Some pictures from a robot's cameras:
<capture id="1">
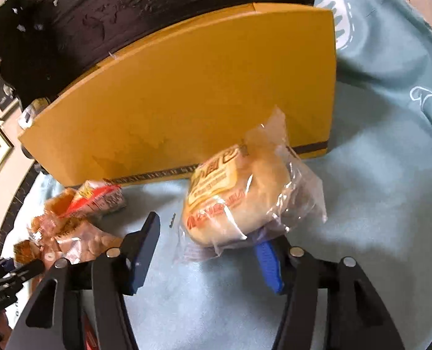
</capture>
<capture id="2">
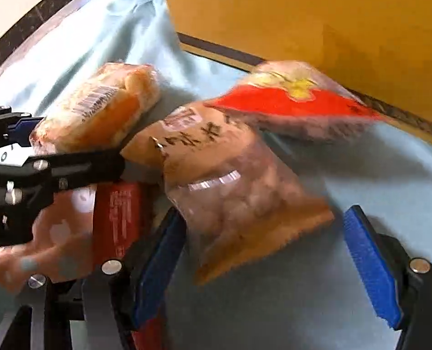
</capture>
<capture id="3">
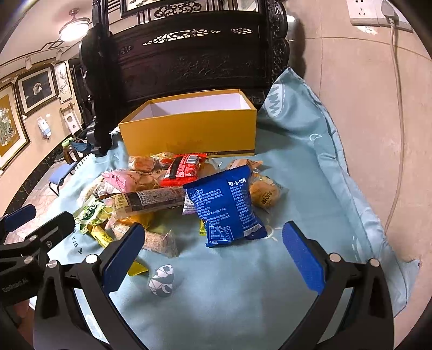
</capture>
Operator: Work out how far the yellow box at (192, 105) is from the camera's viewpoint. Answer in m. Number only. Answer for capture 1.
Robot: 0.112
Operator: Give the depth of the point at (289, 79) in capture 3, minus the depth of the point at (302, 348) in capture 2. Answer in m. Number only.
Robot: 0.280
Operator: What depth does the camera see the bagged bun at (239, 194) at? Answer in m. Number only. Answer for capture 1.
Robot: 0.079
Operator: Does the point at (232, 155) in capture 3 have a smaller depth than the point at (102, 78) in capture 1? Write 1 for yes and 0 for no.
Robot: 0
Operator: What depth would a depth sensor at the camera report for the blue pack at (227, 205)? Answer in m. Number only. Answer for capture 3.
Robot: 0.209
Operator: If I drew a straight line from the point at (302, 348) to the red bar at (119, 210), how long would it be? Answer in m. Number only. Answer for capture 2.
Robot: 0.101
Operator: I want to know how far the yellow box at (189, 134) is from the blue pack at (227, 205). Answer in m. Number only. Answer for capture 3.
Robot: 0.209
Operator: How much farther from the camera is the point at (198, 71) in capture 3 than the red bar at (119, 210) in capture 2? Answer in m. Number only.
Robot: 0.382
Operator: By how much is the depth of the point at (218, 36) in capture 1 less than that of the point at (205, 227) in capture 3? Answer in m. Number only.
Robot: 0.142
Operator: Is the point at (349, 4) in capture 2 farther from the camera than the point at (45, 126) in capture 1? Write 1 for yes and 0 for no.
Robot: 0
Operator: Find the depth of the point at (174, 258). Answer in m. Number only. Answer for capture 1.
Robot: 0.129
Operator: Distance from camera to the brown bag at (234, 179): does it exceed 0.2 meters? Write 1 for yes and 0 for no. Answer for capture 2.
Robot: 0
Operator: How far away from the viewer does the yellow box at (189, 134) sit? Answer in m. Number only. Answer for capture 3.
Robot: 0.358
